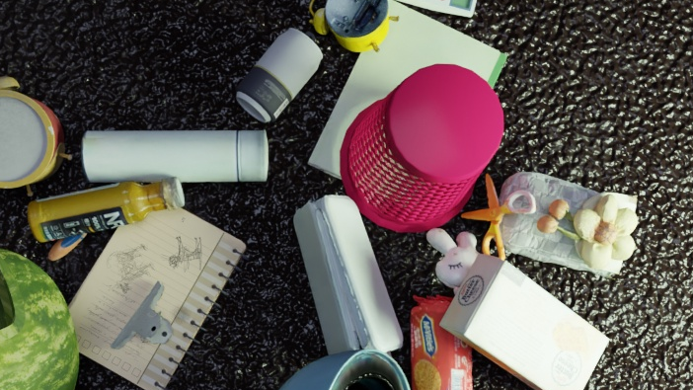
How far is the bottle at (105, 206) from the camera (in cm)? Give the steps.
Edge pixels: (29, 224), (183, 191)
Physical size across the view: about 19.5 cm
Size in pixels = sqrt((183 - 29)^2 + (224 - 191)^2) = 157 px
Focal length: about 910 px
Depth = focal length * physical size / size in pixels = 910 * 19.5 / 157 = 113.0 cm
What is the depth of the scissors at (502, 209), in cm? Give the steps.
Edge pixels: (523, 190), (485, 254)
Physical size across the view: about 9.4 cm
Size in pixels = sqrt((523 - 485)^2 + (254 - 190)^2) = 74 px
Depth = focal length * physical size / size in pixels = 910 * 9.4 / 74 = 115.6 cm
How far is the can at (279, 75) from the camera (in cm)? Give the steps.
Edge pixels: (311, 38), (247, 113)
Physical size across the view: about 12.7 cm
Size in pixels = sqrt((311 - 247)^2 + (113 - 38)^2) = 99 px
Depth = focal length * physical size / size in pixels = 910 * 12.7 / 99 = 116.7 cm
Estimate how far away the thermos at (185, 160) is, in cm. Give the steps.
Edge pixels: (82, 156), (268, 156)
Physical size across the view: about 23.7 cm
Size in pixels = 268 - 82 = 186 px
Depth = focal length * physical size / size in pixels = 910 * 23.7 / 186 = 116.0 cm
